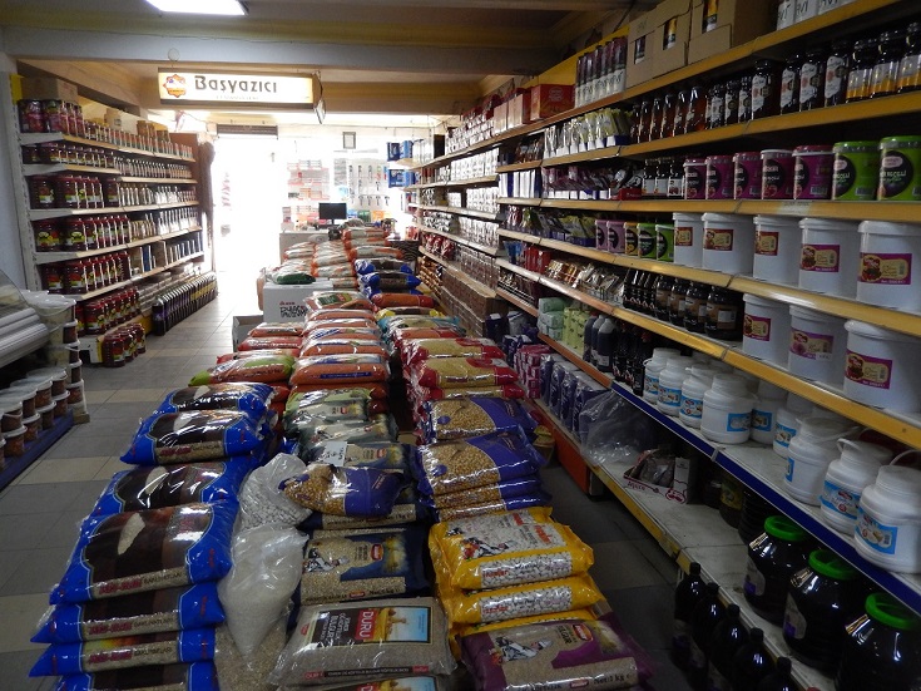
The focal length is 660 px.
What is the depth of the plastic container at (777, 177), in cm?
226.6
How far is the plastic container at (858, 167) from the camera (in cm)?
193.2
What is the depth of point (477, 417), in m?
2.244
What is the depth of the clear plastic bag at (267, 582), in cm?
183.2
